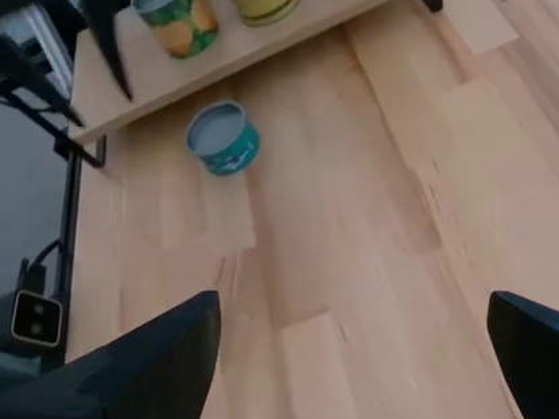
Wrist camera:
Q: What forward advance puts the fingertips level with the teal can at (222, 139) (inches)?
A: 12 in
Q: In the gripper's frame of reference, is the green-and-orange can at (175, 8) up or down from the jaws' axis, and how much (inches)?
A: up by 4 in
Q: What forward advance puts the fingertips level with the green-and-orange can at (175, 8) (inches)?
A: 15 in
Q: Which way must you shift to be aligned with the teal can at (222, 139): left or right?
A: left
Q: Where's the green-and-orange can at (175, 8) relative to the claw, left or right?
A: left
